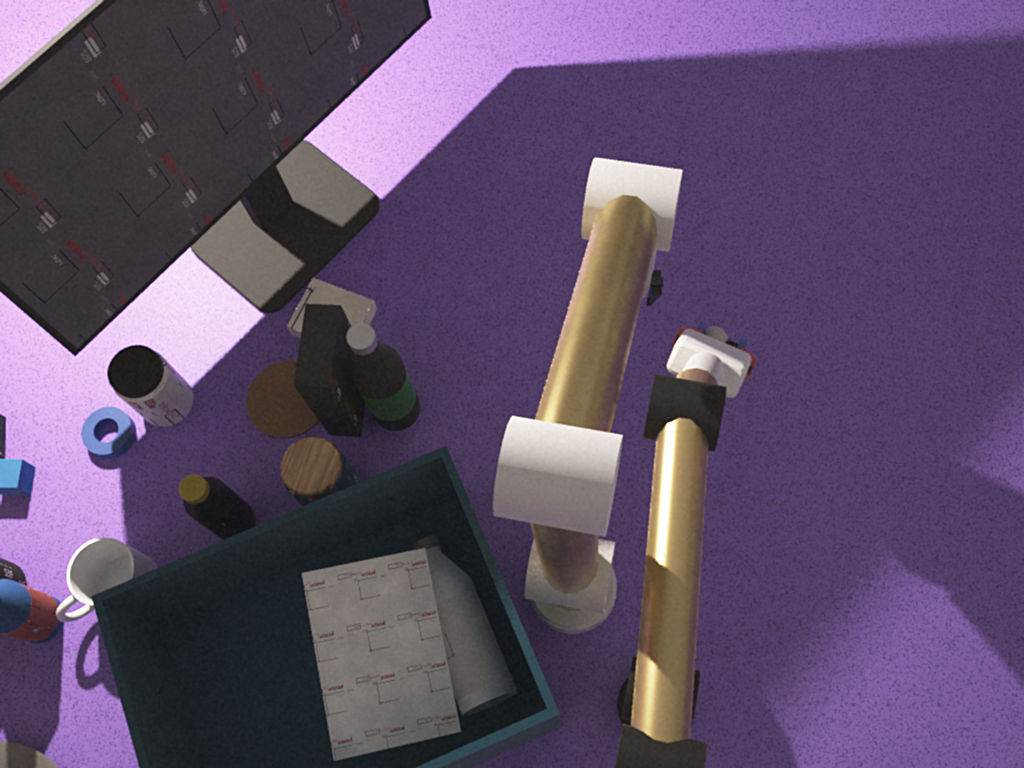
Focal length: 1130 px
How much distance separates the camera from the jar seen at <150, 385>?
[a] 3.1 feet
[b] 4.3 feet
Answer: [b] 4.3 feet
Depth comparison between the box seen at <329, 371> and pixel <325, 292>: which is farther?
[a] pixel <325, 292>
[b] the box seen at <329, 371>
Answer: [a] pixel <325, 292>
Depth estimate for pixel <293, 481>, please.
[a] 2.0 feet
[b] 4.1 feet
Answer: [b] 4.1 feet
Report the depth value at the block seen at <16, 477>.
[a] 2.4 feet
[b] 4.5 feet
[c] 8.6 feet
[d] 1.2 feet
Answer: [b] 4.5 feet
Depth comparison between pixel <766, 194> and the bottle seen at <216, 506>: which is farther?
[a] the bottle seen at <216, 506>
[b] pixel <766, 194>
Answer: [b] pixel <766, 194>
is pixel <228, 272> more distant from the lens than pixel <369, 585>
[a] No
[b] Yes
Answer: [b] Yes
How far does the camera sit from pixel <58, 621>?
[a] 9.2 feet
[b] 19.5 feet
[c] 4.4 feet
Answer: [c] 4.4 feet
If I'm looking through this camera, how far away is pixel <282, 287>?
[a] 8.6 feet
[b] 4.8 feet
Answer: [b] 4.8 feet
